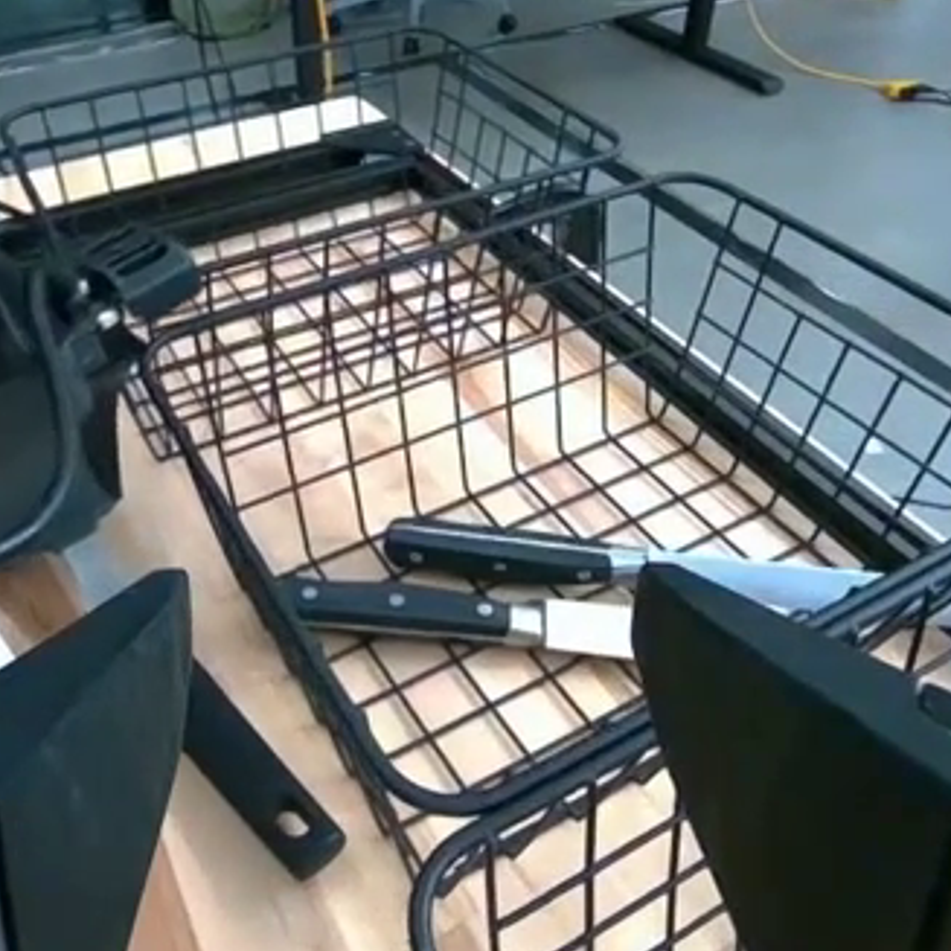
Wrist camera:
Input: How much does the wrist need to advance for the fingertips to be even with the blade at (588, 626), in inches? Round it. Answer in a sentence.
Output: The forward distance from the fingertips along the gripper's pointing direction to the blade at (588, 626) is 9 in.
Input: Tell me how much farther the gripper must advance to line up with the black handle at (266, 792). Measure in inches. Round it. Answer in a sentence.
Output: The approach-axis offset between the TCP and the black handle at (266, 792) is 7 in.
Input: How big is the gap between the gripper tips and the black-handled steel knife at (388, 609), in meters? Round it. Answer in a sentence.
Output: The black-handled steel knife at (388, 609) sits 0.28 m from the gripper's fingertips.
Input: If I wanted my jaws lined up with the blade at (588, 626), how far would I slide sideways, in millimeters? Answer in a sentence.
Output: Lining my fingers up with the blade at (588, 626) takes a sideways move of 92 mm to the right.
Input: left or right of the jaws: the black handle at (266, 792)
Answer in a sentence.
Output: In this image, the black handle at (266, 792) sits on the gripper's left.
